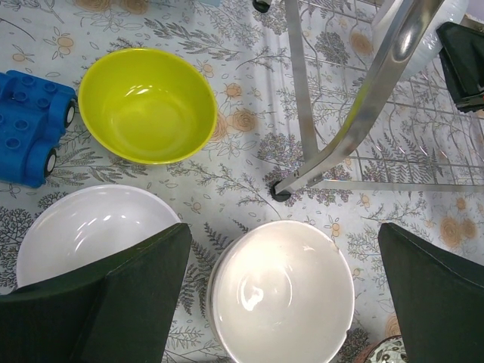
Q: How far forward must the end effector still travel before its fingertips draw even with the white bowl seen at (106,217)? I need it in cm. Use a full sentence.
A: Ignoring sideways offset, the white bowl seen at (106,217) is ahead of the fingertips along the tool axis by 6.8 centimetres.
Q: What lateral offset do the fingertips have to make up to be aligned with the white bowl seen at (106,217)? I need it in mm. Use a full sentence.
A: The side-to-side move that centers the gripper on the white bowl seen at (106,217) is 149 millimetres to the left.
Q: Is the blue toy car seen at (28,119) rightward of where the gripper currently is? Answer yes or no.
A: No
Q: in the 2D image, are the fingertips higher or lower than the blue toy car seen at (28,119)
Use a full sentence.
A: In the 2D image, the fingertips appear lower than the blue toy car seen at (28,119).
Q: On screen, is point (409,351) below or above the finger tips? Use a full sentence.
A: In the camera image, point (409,351) is below the finger tips.
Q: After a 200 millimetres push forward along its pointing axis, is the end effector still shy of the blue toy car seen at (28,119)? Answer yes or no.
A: No
